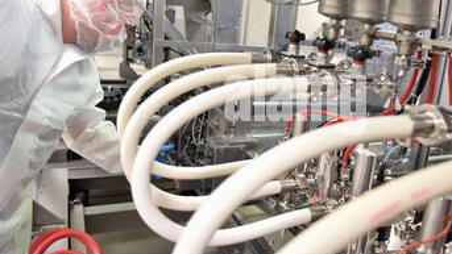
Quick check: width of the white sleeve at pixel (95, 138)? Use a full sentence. The white sleeve at pixel (95, 138) measures 15 centimetres across.
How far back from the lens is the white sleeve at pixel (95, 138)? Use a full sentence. The white sleeve at pixel (95, 138) is at a depth of 162 centimetres.
